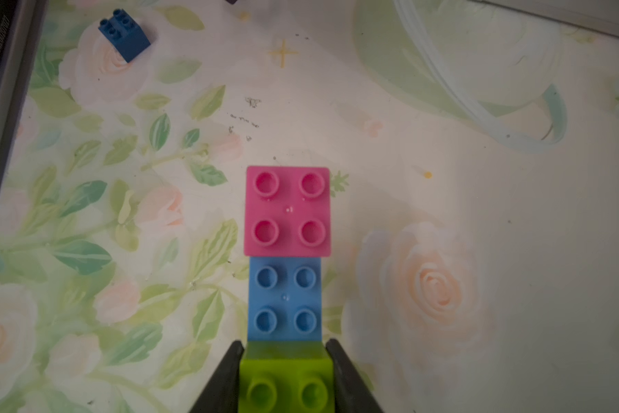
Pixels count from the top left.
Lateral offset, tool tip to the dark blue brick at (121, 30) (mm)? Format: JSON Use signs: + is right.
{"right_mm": -173}
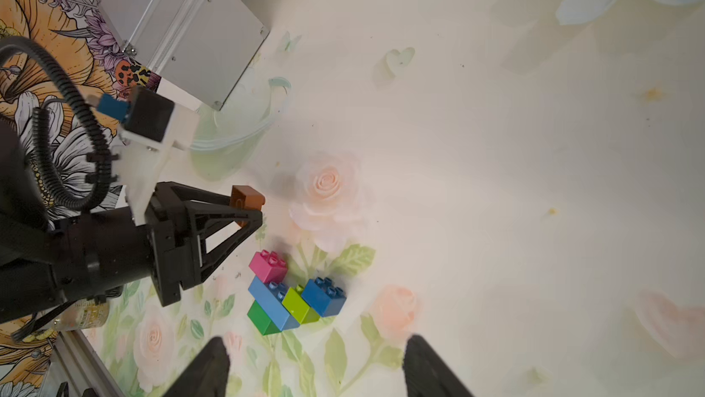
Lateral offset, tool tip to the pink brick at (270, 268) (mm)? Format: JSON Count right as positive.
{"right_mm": -54}
